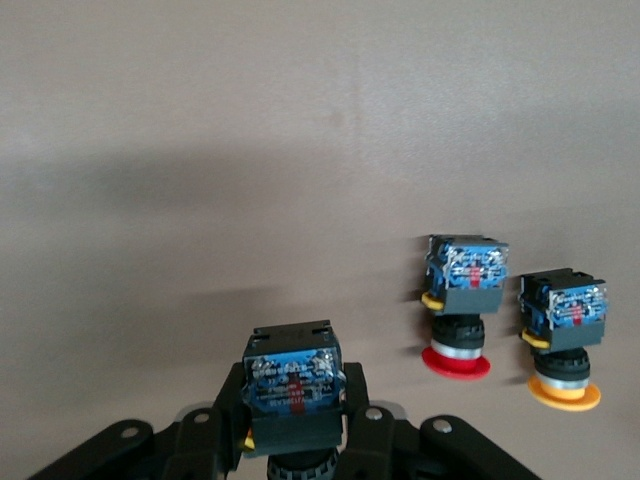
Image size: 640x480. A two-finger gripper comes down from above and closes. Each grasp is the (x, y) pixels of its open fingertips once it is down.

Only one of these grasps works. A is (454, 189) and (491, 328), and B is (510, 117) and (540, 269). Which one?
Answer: A

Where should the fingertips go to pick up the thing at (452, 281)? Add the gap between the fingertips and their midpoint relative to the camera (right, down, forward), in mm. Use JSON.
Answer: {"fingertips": [[451, 210], [451, 321]], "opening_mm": 67, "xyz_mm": [74, 15, 220]}

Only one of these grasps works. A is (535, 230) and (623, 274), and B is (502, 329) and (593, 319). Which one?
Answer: B

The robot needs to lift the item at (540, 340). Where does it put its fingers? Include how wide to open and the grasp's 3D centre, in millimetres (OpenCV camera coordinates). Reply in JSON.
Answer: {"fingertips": [[492, 305], [613, 276]], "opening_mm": 77, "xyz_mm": [138, 30, 230]}

